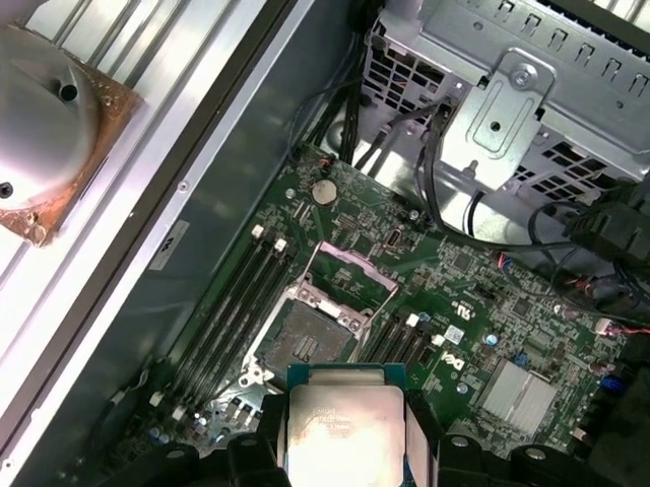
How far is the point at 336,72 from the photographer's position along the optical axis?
326 millimetres

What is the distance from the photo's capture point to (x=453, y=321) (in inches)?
12.47

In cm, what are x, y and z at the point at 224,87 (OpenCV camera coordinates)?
(-4.3, -7.1, 17.7)

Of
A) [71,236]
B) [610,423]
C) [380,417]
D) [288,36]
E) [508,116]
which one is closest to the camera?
[380,417]

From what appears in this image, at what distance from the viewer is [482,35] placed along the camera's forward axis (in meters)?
0.250

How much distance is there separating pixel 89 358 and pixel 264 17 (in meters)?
0.168

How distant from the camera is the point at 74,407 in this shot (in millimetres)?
214

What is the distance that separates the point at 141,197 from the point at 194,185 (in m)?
0.023

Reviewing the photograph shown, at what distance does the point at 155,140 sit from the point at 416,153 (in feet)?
0.745

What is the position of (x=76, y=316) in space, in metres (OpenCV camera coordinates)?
(-0.105, 0.029, 0.170)

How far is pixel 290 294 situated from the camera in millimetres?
317

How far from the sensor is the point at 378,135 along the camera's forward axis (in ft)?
1.133

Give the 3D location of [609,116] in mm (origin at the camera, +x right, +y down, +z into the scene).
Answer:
(176, -81, 244)

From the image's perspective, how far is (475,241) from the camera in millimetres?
313

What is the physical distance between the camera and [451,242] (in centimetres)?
32.2

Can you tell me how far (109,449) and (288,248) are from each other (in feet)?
0.674

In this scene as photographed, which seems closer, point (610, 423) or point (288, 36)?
point (288, 36)

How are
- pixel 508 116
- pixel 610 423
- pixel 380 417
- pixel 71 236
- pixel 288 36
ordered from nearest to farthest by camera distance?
pixel 380 417 → pixel 288 36 → pixel 508 116 → pixel 610 423 → pixel 71 236

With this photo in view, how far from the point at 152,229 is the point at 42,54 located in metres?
0.249

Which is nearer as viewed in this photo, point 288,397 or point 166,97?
point 288,397

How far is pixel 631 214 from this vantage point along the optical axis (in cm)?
24.5

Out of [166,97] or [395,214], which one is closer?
[395,214]
